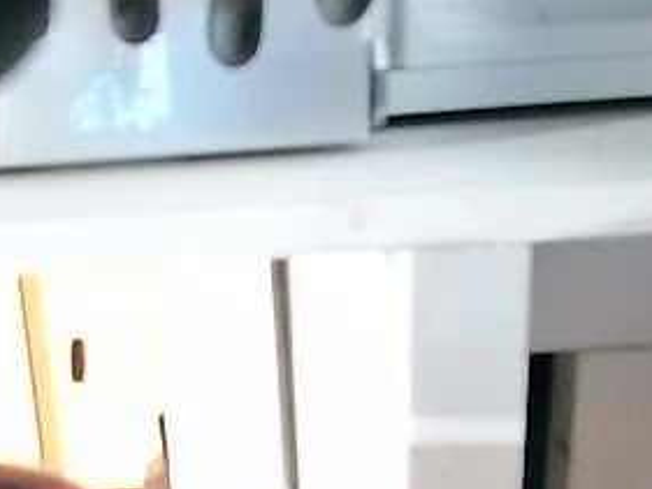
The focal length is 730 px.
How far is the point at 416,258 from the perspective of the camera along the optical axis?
0.285 meters

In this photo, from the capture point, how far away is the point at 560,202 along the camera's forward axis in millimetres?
291

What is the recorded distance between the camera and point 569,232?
29.5 centimetres

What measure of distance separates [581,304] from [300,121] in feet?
0.420

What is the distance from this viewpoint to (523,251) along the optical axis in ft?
0.963

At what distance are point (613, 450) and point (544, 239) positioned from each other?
10.8 centimetres

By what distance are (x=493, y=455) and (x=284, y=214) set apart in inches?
5.07

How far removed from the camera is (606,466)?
1.145 ft

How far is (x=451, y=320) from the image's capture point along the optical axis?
294mm

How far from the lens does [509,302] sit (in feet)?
0.971

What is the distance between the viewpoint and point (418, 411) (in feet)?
0.995

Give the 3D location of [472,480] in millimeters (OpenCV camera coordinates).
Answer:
(54, 93, 317)

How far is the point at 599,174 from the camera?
30.5 cm

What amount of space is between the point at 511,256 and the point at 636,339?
69 millimetres

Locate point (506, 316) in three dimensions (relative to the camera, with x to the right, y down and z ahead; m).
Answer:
(0.063, 0.026, 0.297)

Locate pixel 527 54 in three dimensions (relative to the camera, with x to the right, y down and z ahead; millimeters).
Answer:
(89, -89, 371)
